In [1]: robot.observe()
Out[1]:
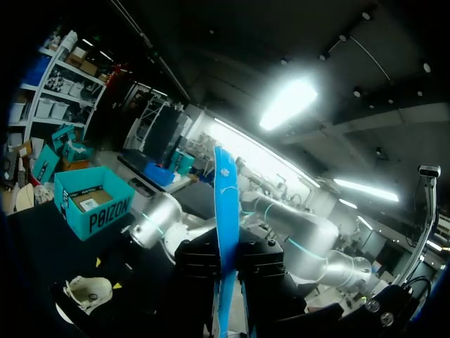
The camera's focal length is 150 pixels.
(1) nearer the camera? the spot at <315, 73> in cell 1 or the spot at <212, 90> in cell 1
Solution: the spot at <315, 73> in cell 1
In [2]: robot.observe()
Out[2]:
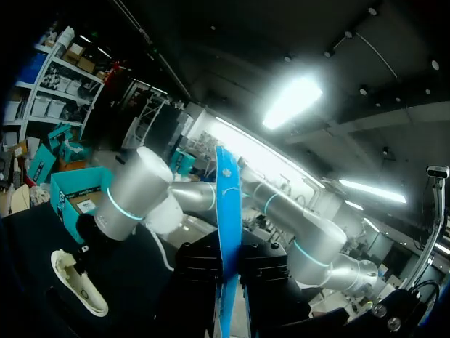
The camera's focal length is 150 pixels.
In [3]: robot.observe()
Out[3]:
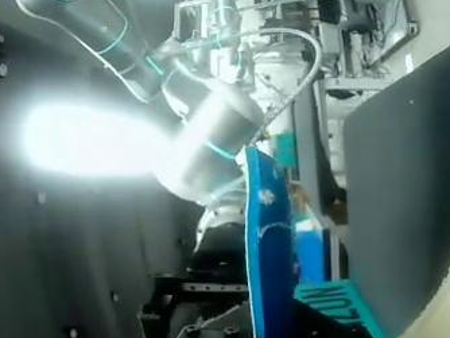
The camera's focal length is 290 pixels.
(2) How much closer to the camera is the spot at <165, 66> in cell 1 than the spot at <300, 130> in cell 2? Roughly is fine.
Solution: 93 centimetres
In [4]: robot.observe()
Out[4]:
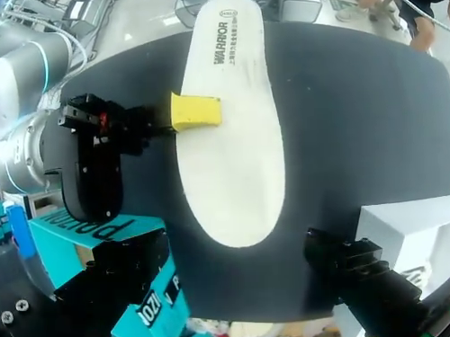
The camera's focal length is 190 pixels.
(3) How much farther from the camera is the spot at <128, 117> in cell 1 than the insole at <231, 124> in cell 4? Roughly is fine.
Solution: 332 centimetres
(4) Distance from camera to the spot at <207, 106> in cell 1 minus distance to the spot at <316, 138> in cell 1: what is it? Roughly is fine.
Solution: approx. 213 centimetres
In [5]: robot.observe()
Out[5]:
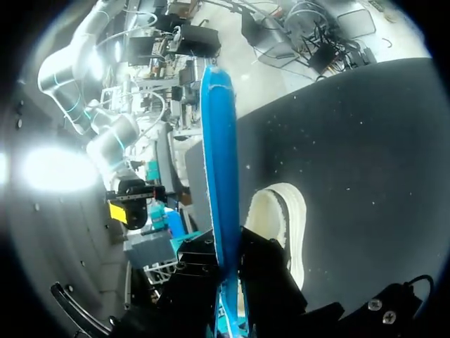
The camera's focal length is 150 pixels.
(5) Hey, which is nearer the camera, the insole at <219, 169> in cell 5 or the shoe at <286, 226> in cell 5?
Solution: the insole
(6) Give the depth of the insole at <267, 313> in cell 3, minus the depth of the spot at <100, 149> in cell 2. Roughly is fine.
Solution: -279 centimetres
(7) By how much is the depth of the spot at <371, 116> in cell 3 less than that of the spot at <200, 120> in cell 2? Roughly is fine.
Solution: 570 centimetres
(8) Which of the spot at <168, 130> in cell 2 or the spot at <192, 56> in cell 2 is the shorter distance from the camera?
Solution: the spot at <168, 130> in cell 2
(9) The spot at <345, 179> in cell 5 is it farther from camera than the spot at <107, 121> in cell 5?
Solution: nope
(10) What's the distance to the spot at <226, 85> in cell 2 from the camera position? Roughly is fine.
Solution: approx. 423 centimetres
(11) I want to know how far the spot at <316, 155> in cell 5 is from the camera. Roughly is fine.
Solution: approx. 17 centimetres
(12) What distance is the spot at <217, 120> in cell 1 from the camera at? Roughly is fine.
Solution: approx. 593 centimetres
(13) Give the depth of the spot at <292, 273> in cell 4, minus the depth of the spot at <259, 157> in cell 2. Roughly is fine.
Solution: -541 centimetres
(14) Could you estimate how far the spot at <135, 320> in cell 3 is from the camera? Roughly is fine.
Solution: approx. 369 centimetres
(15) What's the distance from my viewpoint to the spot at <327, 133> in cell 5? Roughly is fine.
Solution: approx. 15 centimetres
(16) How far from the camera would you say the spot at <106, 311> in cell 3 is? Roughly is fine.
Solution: approx. 303 centimetres
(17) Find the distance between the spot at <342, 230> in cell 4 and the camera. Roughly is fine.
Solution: approx. 30 centimetres
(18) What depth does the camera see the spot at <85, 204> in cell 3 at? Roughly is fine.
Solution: approx. 306 centimetres
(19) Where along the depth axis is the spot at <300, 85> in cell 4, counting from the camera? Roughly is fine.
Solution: approx. 29 centimetres
